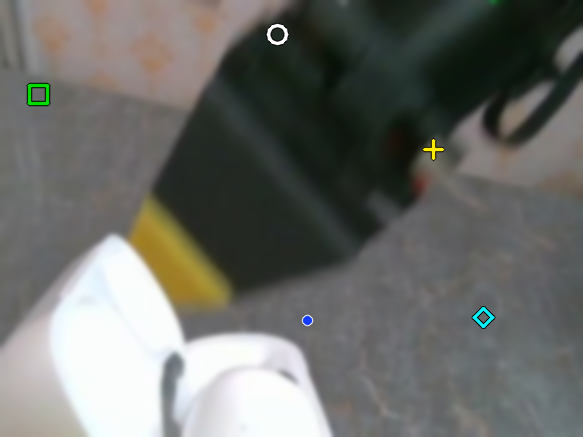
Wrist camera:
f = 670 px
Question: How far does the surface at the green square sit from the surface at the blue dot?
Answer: They're about 46.4 cm apart.

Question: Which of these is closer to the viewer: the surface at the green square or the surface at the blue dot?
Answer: Pretty sure it's the surface at the blue dot.

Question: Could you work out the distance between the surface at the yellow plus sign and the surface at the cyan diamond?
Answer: I get 37.8 cm.

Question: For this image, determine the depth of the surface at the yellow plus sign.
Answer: The depth is 17.3 cm.

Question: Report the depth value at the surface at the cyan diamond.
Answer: Roughly 52.2 cm.

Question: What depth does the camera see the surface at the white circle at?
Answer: The depth is 16.8 cm.

